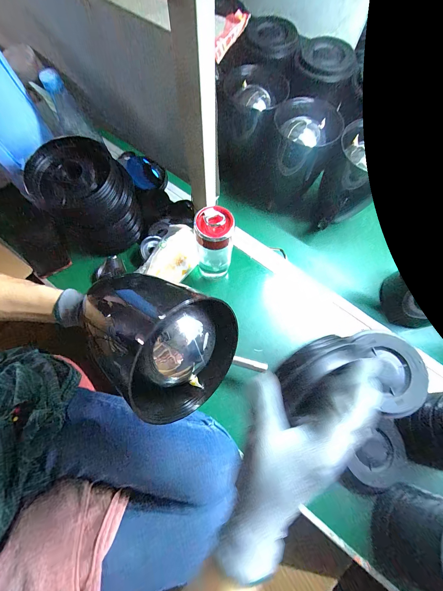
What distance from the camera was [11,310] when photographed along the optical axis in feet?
1.09

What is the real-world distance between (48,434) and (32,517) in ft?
0.34

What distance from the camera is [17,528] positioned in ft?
1.08

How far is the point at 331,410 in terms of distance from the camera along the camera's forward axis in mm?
204

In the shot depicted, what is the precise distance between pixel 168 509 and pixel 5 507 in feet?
0.69

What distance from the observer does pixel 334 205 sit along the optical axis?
56.0 cm

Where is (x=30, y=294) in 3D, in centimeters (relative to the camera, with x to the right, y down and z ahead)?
(-26.0, -0.2, 33.8)

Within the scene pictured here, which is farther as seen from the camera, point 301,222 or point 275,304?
point 301,222

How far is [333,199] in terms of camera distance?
1.836 feet

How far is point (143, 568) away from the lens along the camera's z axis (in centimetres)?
32.6

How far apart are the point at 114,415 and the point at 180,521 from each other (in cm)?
17.0

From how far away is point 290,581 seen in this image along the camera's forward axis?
0.45 meters

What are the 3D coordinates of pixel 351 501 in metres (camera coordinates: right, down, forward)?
(0.223, 0.354, 0.427)

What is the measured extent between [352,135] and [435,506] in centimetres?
62.6

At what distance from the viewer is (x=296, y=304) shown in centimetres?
54.9

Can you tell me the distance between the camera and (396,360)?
365 mm

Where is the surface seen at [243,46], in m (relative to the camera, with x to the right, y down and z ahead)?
(0.050, -0.569, 0.569)

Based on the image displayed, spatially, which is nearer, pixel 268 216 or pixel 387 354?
pixel 387 354

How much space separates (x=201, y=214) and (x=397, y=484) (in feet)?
1.80

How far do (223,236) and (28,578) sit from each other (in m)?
0.50

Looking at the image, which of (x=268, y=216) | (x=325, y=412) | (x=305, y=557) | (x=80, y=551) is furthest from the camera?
(x=268, y=216)

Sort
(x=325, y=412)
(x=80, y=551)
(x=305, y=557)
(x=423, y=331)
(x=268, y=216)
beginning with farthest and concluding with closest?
(x=268, y=216)
(x=423, y=331)
(x=305, y=557)
(x=80, y=551)
(x=325, y=412)

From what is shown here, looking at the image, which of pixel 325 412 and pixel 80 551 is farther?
pixel 80 551
